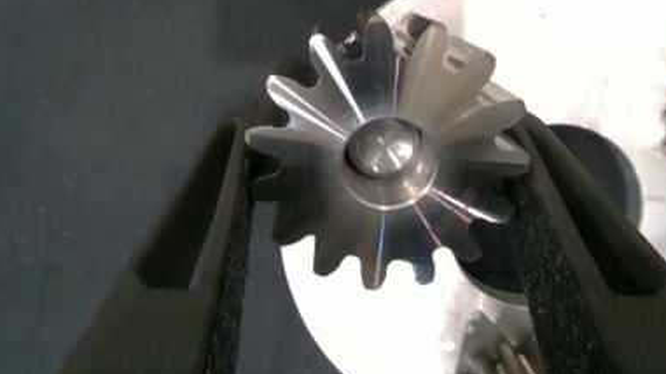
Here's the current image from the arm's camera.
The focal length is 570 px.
Question: Please compute the straight-line distance between the larger gear located at column 380, row 165 and the point at column 588, row 313. Measure in centimeters. Answer in JSON.
Answer: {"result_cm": 4.4}

Question: what's the real distance the point at column 72, row 72 to the point at column 124, row 285
Measure in centimeters. Answer in JSON.
Answer: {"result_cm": 8.4}

Question: How much farther away does the larger gear located at column 380, row 165 sit than the point at column 588, row 313? Measure in centimeters. Answer in JSON.
Answer: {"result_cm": 2.8}

Question: From the camera, how far is the point at column 124, row 285? Measure in centimeters. Answer in JSON.
Answer: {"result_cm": 7.6}

Question: What distance separates the point at column 16, row 67 from the camera? Measure in centimeters. Answer in JSON.
Answer: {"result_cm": 13.7}

Question: Which has the larger depth value, the point at column 72, row 72 or the point at column 170, row 367? Answer in JSON.
Answer: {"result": "point at column 72, row 72"}

Question: Which lies at a shorter distance from the camera: the point at column 486, row 60 or the point at column 460, row 282? Answer in JSON.
Answer: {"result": "point at column 486, row 60"}

